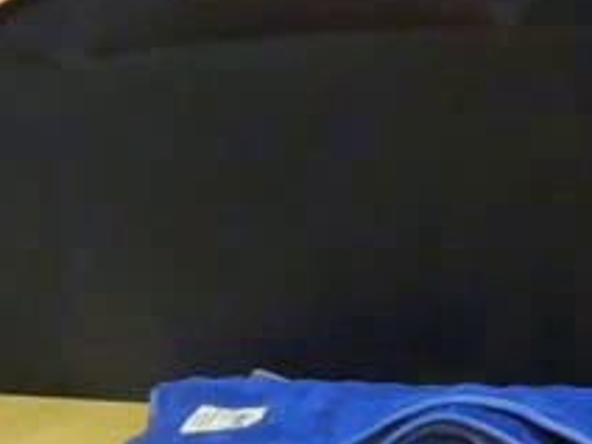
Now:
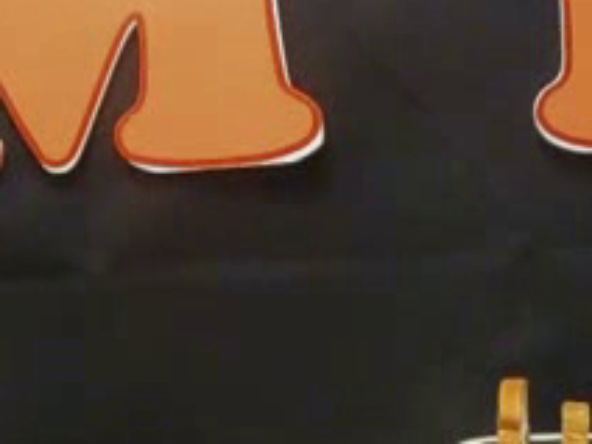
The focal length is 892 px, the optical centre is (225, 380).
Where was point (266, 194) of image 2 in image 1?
out of view
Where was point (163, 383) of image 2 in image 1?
[586, 161]
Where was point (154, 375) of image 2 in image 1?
[577, 151]
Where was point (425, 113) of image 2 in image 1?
out of view
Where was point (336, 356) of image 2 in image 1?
out of view
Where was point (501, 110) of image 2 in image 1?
out of view
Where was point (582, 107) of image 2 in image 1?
out of view
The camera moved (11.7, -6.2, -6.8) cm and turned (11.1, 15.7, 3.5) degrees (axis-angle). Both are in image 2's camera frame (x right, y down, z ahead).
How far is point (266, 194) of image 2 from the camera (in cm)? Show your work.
Same point in image 1: out of view, so can't triangulate
Depth by eye ≈ 61.4 cm
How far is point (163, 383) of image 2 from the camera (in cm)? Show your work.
Same point in image 1: (586, 161)
Lens distortion: too large to triangulate
Depth by eye ≈ 65.4 cm
